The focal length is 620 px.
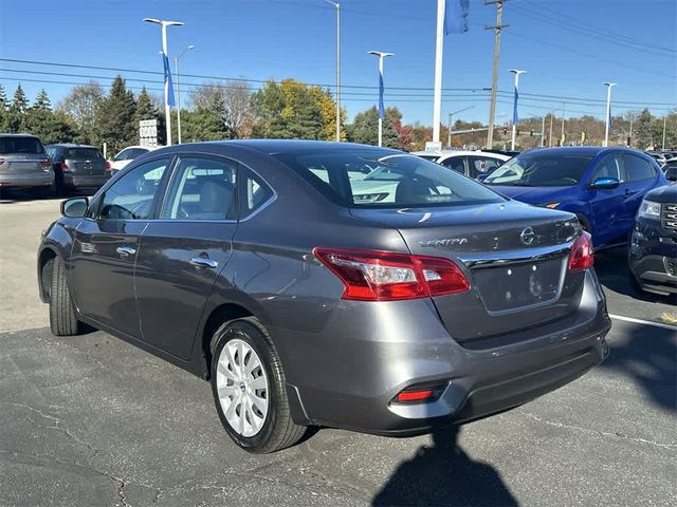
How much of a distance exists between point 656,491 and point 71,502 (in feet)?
8.78

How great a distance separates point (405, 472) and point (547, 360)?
2.89ft

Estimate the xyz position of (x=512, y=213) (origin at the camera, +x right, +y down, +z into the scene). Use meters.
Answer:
(0.88, -0.20, 3.15)

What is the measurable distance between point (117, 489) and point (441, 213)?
2021 mm

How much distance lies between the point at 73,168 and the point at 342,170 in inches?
735

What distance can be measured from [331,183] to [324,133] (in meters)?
76.9

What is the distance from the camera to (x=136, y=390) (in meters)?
4.13

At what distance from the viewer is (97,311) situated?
14.7ft

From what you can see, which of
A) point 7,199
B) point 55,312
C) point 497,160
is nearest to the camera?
point 55,312

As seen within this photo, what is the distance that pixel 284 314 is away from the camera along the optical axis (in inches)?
113

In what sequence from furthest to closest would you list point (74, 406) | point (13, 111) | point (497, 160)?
point (13, 111), point (497, 160), point (74, 406)

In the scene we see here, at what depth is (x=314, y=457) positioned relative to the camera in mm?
3205

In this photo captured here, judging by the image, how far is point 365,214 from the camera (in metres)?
2.92

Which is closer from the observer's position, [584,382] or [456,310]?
[456,310]

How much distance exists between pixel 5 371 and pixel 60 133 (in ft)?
226

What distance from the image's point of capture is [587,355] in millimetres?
3221

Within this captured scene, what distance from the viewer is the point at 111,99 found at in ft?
243

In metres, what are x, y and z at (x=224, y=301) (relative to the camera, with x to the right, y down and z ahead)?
(-0.59, 0.25, 3.20)

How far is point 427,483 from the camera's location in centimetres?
296

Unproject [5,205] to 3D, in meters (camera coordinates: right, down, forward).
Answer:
(-8.95, -1.29, 16.70)

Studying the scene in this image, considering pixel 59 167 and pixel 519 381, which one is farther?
pixel 59 167

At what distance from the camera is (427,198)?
3445 mm

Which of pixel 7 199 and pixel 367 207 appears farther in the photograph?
pixel 7 199
